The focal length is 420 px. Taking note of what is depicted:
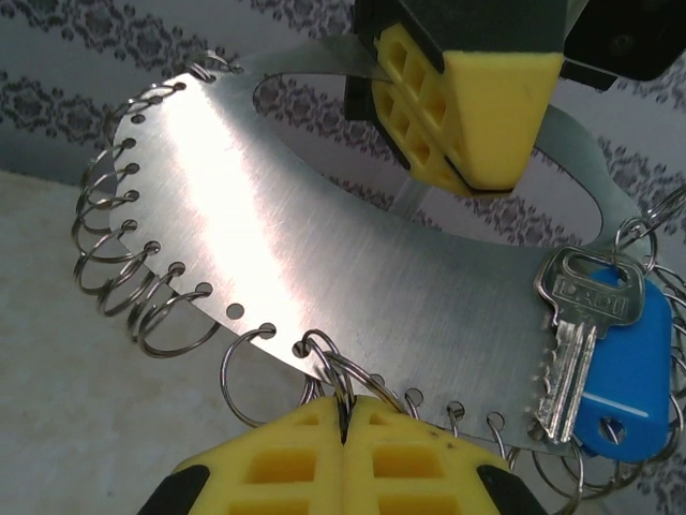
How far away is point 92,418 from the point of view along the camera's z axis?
0.32 metres

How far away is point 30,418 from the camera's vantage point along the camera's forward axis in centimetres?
29.9

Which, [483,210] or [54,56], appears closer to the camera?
[54,56]

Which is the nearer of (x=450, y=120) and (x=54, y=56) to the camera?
(x=450, y=120)

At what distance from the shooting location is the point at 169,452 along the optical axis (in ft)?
1.07

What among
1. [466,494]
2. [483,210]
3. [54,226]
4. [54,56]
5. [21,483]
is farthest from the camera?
[483,210]

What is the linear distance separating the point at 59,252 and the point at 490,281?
48.4cm

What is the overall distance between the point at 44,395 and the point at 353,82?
12.75 inches

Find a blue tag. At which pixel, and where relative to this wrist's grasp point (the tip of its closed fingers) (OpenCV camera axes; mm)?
(616, 366), offset (66, -10, 8)

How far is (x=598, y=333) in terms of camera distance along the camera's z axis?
0.10 m

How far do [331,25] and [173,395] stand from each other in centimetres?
57.0

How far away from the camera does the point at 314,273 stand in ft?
0.36

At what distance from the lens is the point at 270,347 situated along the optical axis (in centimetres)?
10.2

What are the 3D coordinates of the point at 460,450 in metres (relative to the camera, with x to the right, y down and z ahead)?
(0.019, 0.030, 0.067)

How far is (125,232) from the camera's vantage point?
4.33 inches

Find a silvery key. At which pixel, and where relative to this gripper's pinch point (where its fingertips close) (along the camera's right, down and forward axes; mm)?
[568,323], offset (57, -20, 14)

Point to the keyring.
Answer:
[340, 362]

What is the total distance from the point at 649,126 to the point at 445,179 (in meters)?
0.60

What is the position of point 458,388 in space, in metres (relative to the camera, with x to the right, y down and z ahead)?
(0.028, 0.031, 0.103)

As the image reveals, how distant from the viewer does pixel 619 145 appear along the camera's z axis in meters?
0.60
